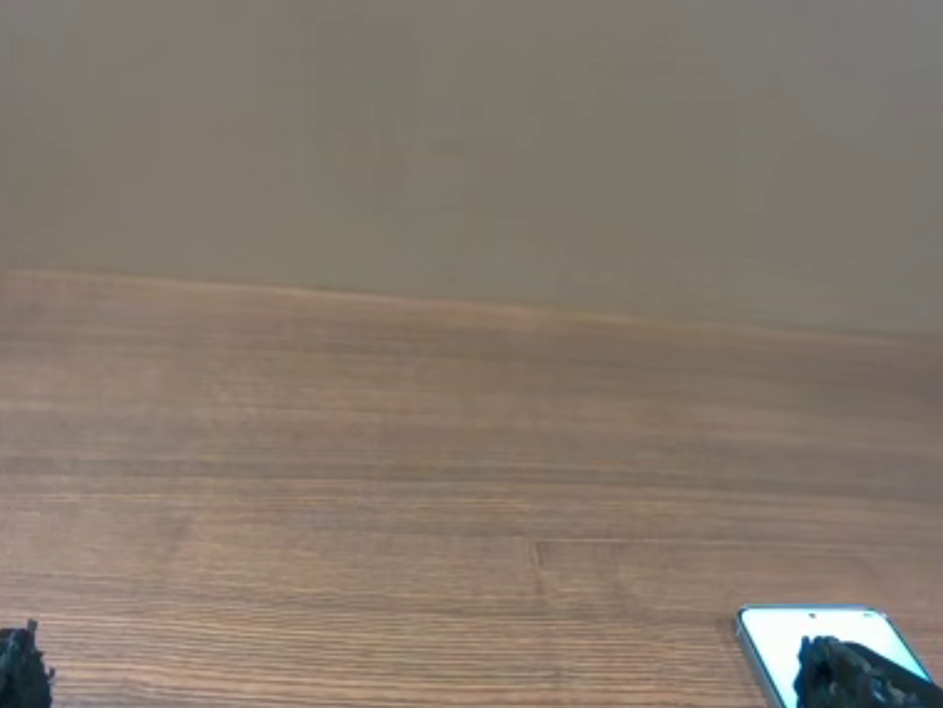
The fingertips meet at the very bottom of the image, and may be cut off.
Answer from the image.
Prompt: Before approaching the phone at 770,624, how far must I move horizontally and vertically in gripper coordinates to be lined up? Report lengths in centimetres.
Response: Right 14.4 centimetres, down 17.0 centimetres

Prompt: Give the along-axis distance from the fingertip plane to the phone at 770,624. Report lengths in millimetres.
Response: 196 millimetres

